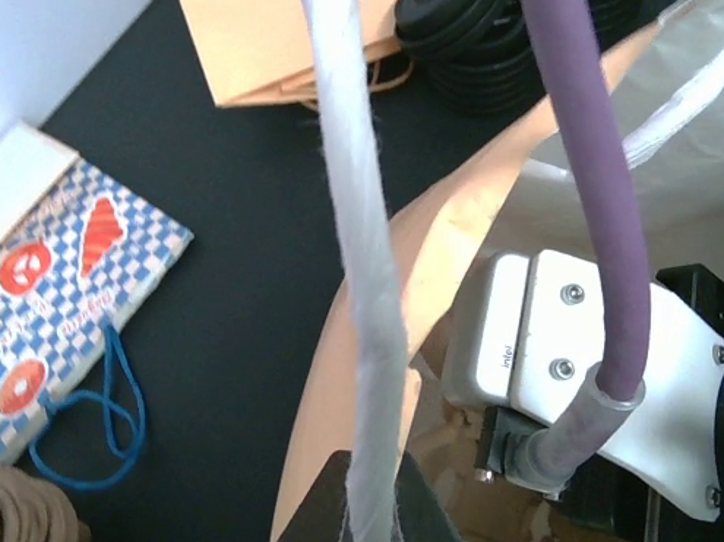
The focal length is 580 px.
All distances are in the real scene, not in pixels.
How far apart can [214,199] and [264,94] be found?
9.6cm

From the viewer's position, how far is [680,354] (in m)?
0.154

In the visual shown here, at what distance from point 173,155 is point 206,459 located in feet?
0.901

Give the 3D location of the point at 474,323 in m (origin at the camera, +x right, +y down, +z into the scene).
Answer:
(0.029, 0.014, 0.147)

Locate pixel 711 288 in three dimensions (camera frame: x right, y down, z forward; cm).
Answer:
(10.8, 0.5, 17.4)

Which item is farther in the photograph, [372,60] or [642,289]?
[372,60]

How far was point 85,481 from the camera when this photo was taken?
0.406 meters

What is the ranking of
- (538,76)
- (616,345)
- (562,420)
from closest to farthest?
1. (616,345)
2. (562,420)
3. (538,76)

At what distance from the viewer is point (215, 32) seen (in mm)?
482

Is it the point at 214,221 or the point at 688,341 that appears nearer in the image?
the point at 688,341

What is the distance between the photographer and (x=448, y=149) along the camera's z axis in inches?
17.46

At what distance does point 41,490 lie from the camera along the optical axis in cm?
34.9

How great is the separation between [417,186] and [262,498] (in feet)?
0.812

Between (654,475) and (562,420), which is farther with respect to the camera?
(654,475)

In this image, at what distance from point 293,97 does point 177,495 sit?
0.318 m

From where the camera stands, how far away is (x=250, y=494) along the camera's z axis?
0.372 meters

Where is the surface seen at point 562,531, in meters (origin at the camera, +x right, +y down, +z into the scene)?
(0.093, 0.120, 0.259)

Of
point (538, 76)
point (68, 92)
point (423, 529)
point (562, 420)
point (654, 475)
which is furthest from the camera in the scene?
point (68, 92)

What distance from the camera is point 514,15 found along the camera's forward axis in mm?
397

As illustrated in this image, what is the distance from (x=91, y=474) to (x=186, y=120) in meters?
0.314

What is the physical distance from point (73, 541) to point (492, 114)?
1.345 ft

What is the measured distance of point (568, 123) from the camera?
68 millimetres

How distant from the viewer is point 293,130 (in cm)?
49.4
